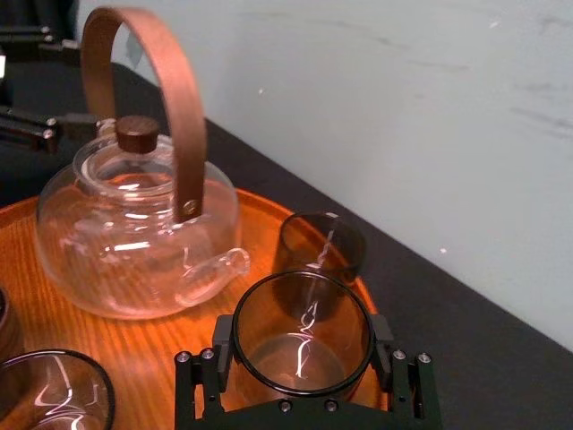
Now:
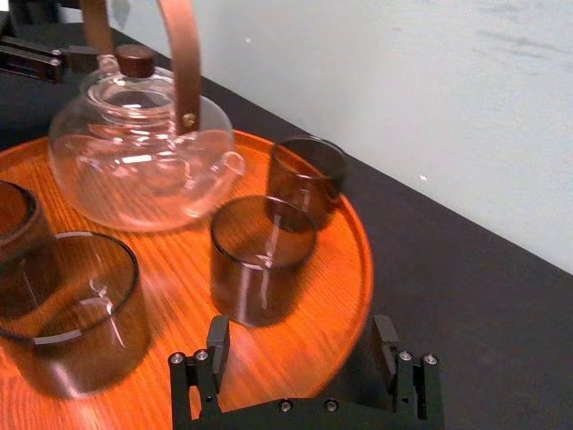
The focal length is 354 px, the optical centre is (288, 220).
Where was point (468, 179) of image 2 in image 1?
[494, 258]
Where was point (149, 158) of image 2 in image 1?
[144, 245]
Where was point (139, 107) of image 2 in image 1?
[137, 186]
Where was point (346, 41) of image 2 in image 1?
[364, 103]
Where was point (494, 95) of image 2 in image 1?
[527, 175]
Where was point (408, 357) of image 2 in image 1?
on the gripper
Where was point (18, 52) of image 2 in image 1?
[9, 122]
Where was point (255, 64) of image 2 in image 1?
[267, 115]
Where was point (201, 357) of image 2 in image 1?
on the gripper
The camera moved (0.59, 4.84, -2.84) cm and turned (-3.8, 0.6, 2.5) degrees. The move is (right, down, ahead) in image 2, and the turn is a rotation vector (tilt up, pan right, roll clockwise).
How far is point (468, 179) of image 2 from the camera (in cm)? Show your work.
Same point in image 1: (494, 258)
Lens distortion: small
Corrected for the turn = (494, 258) rotated by (3.8, -0.6, -2.5) degrees = (489, 225)
Shift in y = 225 - 179 = 46 px
Pixels from centre = 225 - 220 = 5 px
Depth = (focal length × move down - pixels from centre × move ahead) / shift = (354 × 4.84 - 5 × (-2.84)) / 46 = (1713.36 - (-14.2)) / 46 = 1727.56 / 46 = 37.6 cm
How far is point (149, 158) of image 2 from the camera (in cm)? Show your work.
Same point in image 1: (144, 245)
Lens distortion: small
Corrected for the turn = (144, 245) rotated by (3.8, -0.6, -2.5) degrees = (141, 228)
Shift in y = 228 - 158 = 70 px
Pixels from centre = 228 - 220 = 8 px
Depth = (focal length × move down - pixels from centre × move ahead) / shift = (354 × 4.84 - 8 × (-2.84)) / 70 = (1713.36 - (-22.72)) / 70 = 1736.08 / 70 = 24.8 cm
